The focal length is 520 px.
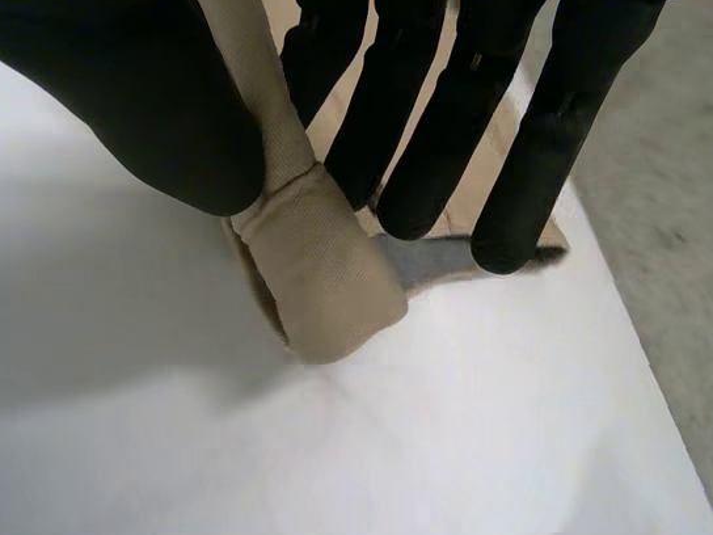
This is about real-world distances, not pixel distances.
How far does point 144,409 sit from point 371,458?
98mm

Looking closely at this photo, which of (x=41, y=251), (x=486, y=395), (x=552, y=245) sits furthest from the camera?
(x=552, y=245)

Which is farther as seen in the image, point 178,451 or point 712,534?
point 712,534

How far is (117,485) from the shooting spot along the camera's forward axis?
5.64 inches

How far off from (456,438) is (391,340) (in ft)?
0.198

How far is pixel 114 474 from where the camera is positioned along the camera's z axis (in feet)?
0.472

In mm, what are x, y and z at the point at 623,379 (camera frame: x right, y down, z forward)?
(247, 104, 484)

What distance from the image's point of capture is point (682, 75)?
554 millimetres

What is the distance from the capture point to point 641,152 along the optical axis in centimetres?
58.3

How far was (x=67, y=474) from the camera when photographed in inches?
5.36

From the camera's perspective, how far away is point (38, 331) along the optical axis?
14.4 cm

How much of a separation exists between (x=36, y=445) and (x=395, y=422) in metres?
0.144

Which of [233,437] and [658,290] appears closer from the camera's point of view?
[233,437]

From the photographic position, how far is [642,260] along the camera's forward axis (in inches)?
23.22

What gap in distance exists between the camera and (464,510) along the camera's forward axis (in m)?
0.244

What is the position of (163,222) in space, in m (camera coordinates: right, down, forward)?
(-0.070, -0.016, 0.185)

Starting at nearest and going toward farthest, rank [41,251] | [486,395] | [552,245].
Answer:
[41,251]
[486,395]
[552,245]

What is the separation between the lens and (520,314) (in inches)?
14.45

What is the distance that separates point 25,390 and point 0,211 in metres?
0.053

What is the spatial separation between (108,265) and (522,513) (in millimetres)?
244

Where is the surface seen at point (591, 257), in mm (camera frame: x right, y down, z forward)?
(254, -11, 563)

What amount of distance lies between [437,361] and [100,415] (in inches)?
6.73

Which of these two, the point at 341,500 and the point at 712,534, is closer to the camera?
the point at 341,500
